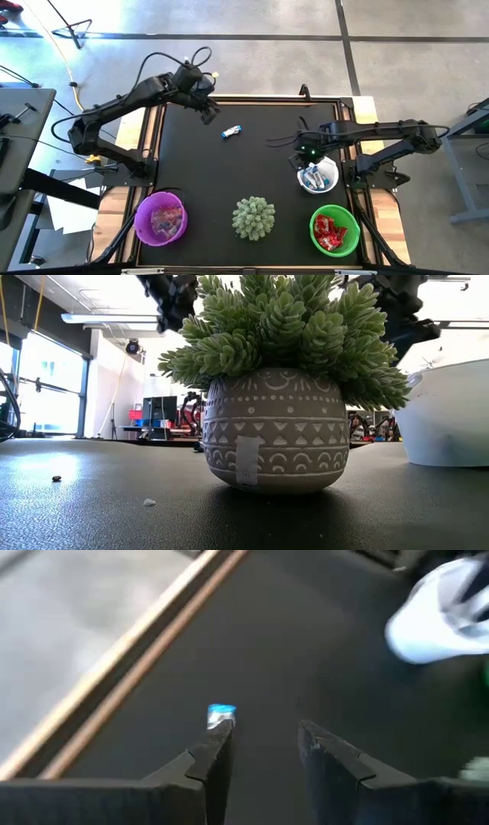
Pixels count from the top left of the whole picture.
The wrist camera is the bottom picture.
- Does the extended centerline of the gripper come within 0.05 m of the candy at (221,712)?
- No
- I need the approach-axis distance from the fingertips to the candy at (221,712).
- ~22.7 cm
